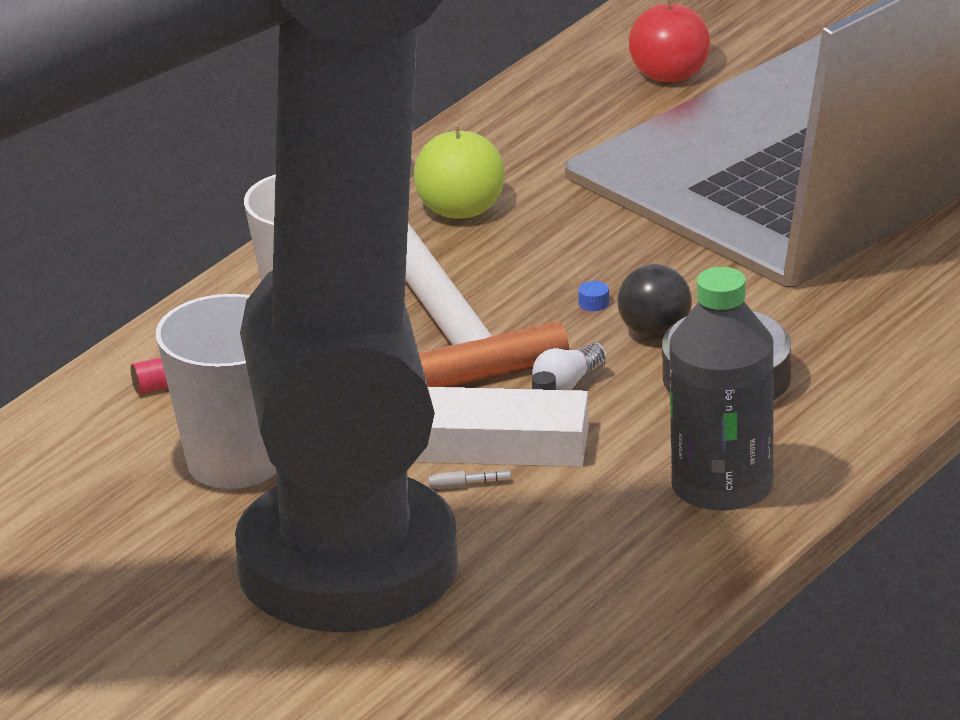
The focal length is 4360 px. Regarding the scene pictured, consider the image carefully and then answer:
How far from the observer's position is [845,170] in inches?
116.13

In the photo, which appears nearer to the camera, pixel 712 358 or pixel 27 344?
pixel 712 358

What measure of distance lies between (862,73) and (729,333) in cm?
28.0

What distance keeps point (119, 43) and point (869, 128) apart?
67.3 centimetres

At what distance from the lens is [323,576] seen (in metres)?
2.651

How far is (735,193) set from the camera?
307.4cm

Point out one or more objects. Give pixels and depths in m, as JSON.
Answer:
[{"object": "cup", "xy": [213, 392], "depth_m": 2.749}, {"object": "cap", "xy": [593, 296], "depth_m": 2.963}]

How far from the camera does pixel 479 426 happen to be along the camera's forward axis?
2801 mm

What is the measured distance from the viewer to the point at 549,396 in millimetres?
2828

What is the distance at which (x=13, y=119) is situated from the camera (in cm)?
247.7

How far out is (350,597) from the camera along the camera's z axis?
8.672 feet

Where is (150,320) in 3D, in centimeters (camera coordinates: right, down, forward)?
(-22.5, -2.7, 297.9)

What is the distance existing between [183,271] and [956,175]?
140.7cm

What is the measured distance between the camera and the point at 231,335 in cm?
281.7

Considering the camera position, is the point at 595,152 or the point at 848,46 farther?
the point at 595,152

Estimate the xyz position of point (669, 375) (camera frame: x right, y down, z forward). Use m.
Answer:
(0.125, 0.010, 2.862)

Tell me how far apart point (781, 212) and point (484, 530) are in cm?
42.0
